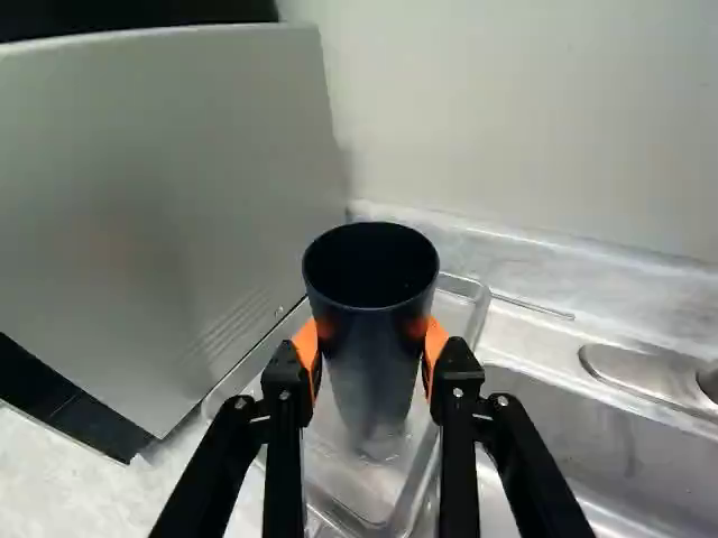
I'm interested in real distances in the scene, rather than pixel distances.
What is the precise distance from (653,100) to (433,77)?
8.52 inches

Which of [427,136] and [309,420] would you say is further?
[427,136]

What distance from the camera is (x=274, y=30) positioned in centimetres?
23.9

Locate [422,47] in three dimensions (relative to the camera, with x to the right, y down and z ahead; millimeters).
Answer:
(61, -267, 303)

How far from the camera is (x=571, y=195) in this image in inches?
12.55

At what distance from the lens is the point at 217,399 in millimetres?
289

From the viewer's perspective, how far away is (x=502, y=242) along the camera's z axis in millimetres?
369

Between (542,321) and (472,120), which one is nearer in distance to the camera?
(472,120)

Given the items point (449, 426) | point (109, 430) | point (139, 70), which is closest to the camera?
point (449, 426)

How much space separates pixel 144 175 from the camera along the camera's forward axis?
187mm

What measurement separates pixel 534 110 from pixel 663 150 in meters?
0.130

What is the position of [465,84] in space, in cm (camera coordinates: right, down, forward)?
(11.0, -22.5, 30.5)

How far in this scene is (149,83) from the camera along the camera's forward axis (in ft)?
0.573

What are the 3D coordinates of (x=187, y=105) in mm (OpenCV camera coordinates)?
(-136, -131, 198)

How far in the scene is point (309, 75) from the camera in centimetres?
28.7

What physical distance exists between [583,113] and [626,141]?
0.052m

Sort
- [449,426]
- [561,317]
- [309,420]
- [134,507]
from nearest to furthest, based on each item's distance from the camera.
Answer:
[449,426] → [309,420] → [134,507] → [561,317]

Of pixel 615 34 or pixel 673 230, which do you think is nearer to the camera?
pixel 615 34

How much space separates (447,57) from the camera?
0.297m

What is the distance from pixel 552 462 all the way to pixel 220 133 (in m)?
0.299

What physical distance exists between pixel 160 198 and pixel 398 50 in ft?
1.014

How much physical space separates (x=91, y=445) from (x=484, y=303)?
0.419 meters

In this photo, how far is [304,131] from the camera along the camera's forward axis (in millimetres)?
304
